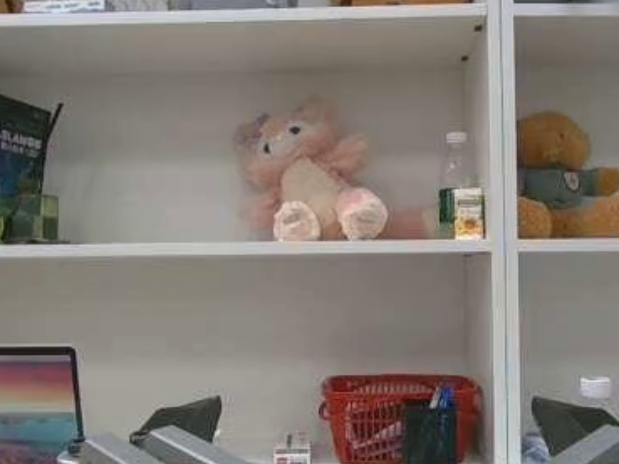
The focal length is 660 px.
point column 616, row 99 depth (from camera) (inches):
45.8
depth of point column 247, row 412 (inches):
46.2
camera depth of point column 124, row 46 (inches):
42.4
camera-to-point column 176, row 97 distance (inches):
47.9
